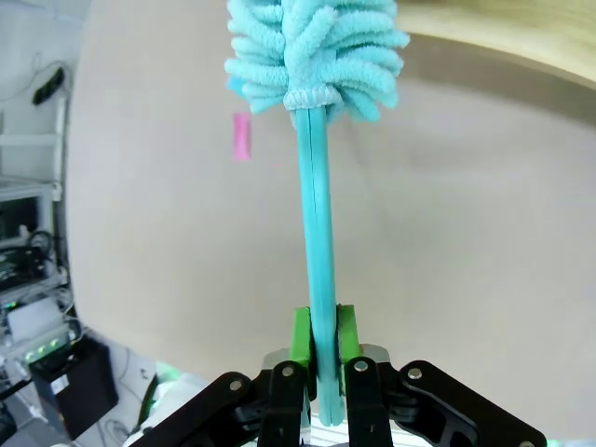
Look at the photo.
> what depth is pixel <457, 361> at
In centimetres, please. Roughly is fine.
34 cm
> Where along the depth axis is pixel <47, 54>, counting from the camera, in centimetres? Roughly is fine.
151 cm
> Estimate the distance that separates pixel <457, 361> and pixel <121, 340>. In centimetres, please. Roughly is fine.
49 cm
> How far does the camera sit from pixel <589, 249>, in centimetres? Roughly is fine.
28 cm
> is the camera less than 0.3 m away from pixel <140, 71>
nope
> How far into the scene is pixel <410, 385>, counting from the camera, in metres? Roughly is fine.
0.09 m
